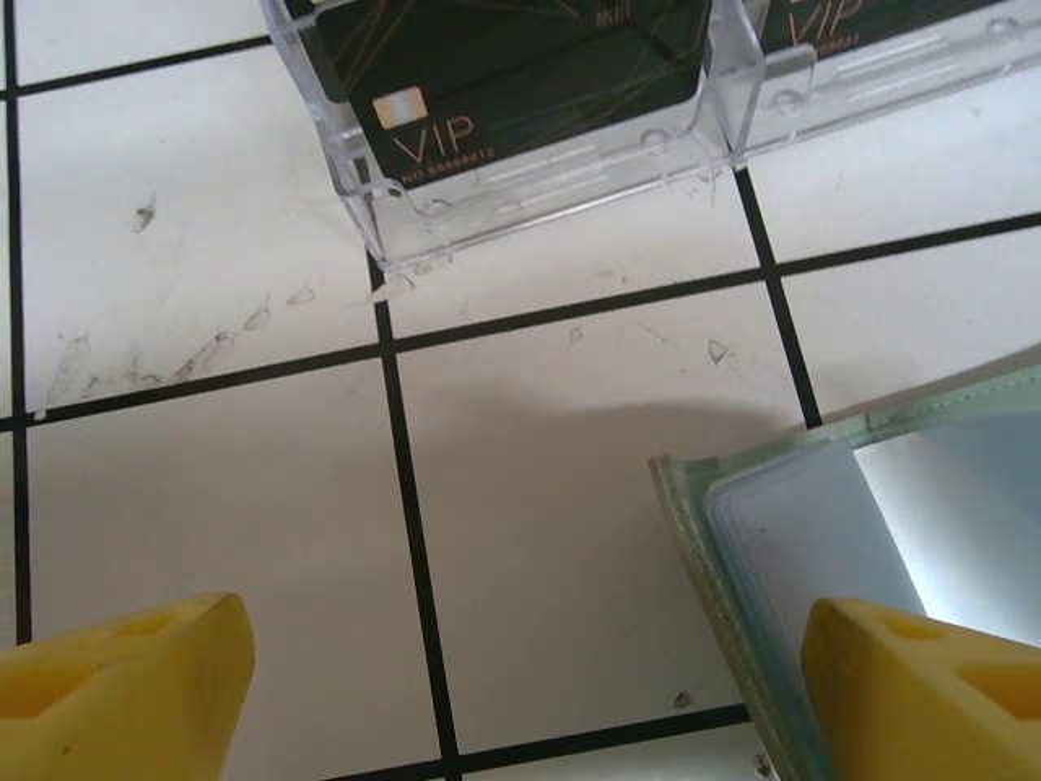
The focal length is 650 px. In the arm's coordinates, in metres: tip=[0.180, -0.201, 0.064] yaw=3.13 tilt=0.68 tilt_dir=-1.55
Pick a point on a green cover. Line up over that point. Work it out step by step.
Green cover: pixel (685, 480)
Going straight down, the gripper lands at: (531, 593)
Error right in the picture ≈ 0.037 m
Error up in the picture ≈ 0.026 m
Picture right, in the arm's axes = (cos(yaw), sin(yaw)) = (cos(3.13), sin(3.13)) = (-1.000, 0.012)
Picture up, in the arm's axes = (-sin(yaw), cos(yaw)) = (-0.012, -1.000)
Move = error right × picture right + error up × picture up = 0.037 × (-1.000, 0.012) + 0.026 × (-0.012, -1.000) = (-0.037, -0.026) m
Target = tip + move = (0.180, -0.201) + (-0.037, -0.026) = (0.143, -0.227) m
Length of the move = √((-0.037)² + (-0.026)²) = 0.045 m
Lined up to begin with (within 0.02 m)? 0.045 ≥ 0.02, so no
